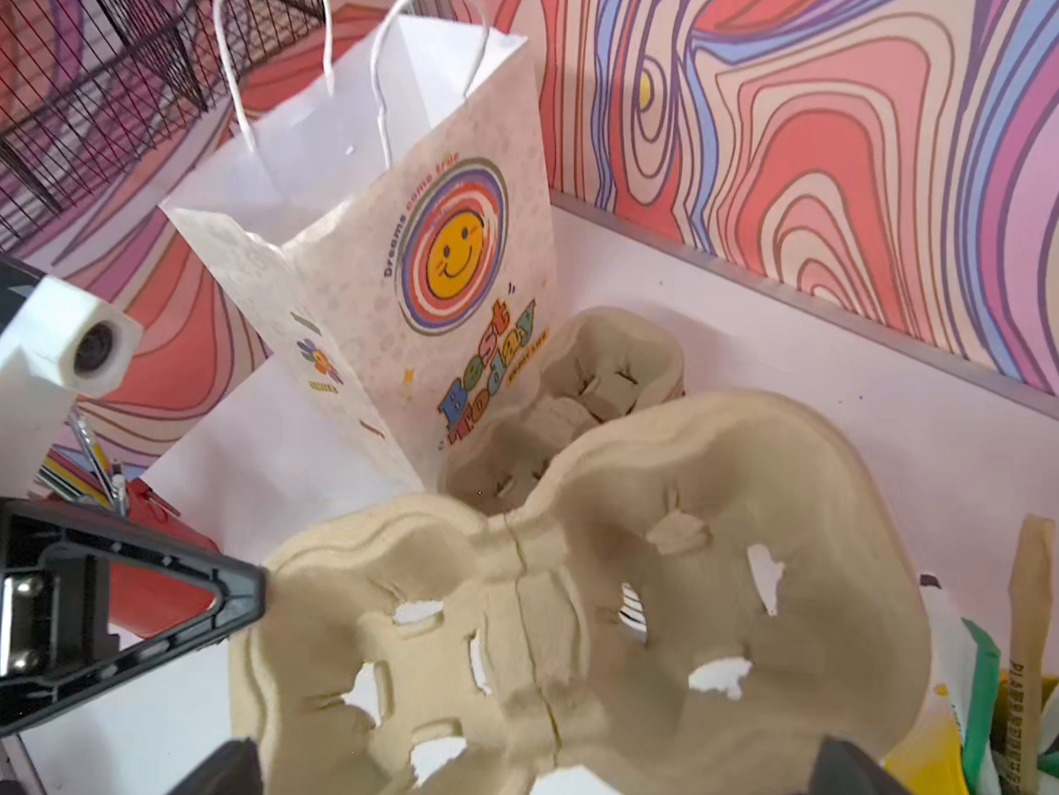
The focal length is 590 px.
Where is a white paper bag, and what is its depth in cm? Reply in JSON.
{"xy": [382, 265], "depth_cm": 35.8}
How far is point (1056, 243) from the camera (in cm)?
43.6
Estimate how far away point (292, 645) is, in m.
0.216
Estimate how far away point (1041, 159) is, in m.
0.410
